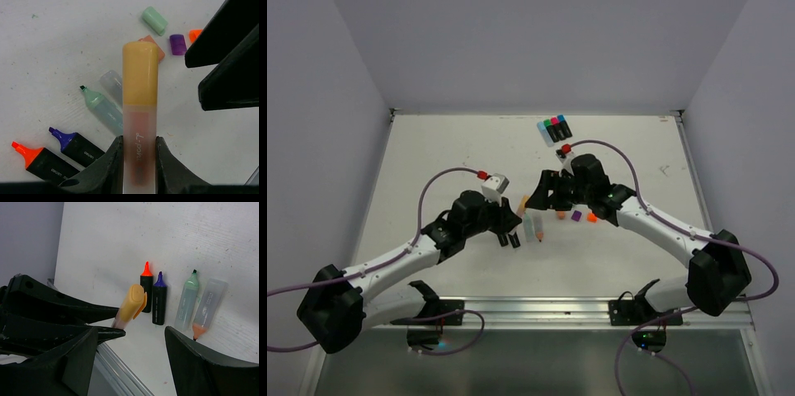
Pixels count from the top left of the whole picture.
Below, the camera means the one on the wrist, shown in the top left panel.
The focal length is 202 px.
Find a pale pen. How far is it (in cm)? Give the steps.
Pixel: (139, 179)
Opposite edges: (123, 123), (156, 124)
Size in pixels = sqrt((156 - 123)**2 + (124 - 123)**2) = 33 px
Actual size ~ 2.2 cm
Distance from the camera = focal length * actual size / size in pixels = 202 * 2.2 / 33 = 13.5 cm
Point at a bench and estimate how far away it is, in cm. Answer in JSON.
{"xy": [44, 49], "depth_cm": 24.5}
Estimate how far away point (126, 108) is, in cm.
13.2
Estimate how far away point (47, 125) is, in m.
0.23
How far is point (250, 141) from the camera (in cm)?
36.1
